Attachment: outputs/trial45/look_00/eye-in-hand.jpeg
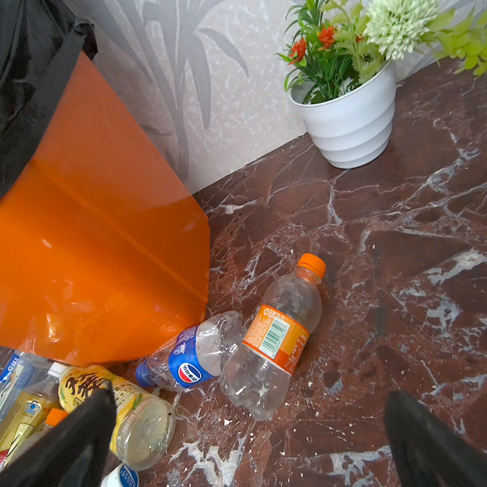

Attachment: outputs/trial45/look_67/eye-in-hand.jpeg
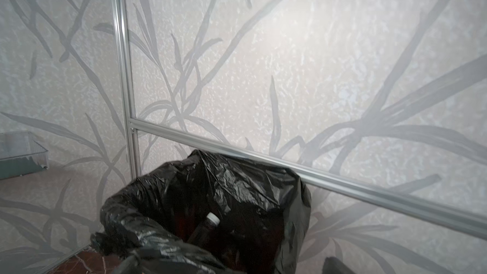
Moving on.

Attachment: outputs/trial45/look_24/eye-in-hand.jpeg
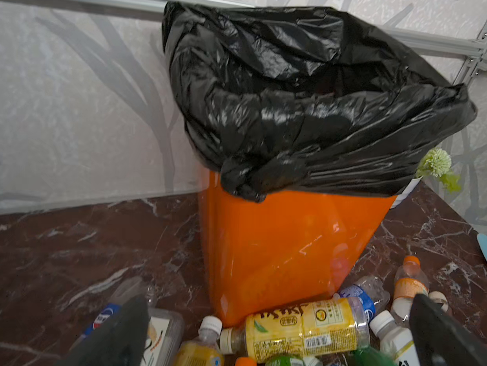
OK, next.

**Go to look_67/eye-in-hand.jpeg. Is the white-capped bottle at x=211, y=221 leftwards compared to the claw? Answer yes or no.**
Yes

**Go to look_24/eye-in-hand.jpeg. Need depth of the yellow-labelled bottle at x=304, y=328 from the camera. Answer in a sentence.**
Seen from the camera, the yellow-labelled bottle at x=304, y=328 lies at a depth of 370 mm.

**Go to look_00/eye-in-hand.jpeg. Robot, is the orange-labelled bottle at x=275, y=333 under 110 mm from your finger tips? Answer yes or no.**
No

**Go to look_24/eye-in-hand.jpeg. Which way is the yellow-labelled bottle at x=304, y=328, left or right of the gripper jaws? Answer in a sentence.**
To reach the yellow-labelled bottle at x=304, y=328, the hand has to go right.

